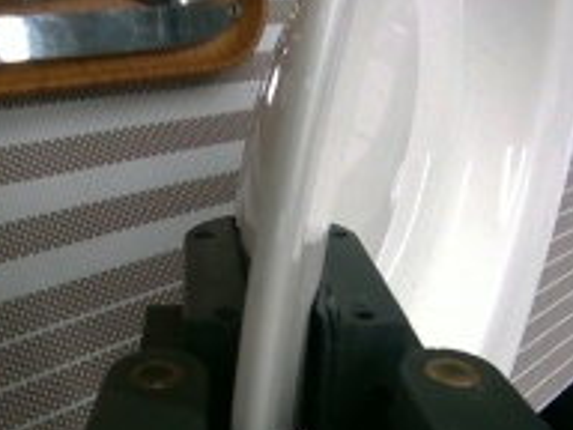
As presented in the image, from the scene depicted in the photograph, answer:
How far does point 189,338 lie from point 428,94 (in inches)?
4.79

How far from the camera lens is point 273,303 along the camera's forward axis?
73 mm

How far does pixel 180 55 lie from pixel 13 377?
0.409 feet

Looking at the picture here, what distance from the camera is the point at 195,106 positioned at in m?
0.242

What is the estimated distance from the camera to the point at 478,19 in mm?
179

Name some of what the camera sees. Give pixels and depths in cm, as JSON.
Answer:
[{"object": "plate", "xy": [446, 100], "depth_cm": 18.0}]

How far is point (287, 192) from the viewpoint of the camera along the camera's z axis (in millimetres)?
72

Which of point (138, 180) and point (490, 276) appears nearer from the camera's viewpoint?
point (490, 276)

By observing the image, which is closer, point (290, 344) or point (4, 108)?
point (290, 344)

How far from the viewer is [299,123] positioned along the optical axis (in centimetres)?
7.2

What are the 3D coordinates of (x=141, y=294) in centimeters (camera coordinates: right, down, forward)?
(-4.9, 2.7, 21.6)

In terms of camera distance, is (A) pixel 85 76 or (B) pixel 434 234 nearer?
(B) pixel 434 234

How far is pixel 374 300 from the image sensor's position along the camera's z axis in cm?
8.3

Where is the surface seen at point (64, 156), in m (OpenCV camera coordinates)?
(-0.071, -0.019, 0.202)

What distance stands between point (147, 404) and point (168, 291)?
0.525ft

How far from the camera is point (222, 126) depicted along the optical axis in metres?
0.250

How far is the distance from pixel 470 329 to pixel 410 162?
0.047m

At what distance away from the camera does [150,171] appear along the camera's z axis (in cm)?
22.5
